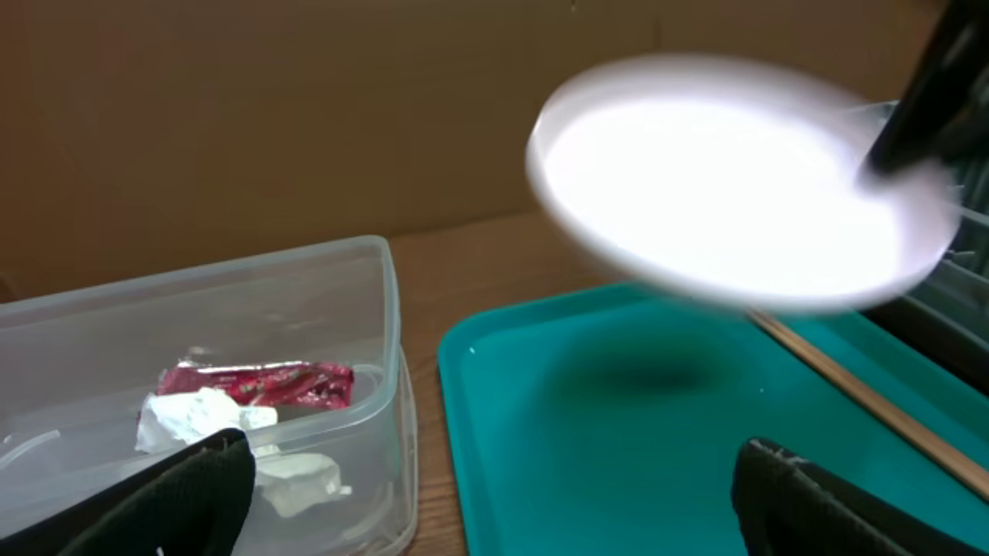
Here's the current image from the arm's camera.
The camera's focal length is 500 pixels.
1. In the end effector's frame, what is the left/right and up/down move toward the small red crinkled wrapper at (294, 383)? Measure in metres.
Go 0.132 metres to the left and 0.134 metres down.
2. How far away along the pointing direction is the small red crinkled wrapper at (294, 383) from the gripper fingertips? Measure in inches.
7.6 inches in the pointing direction.
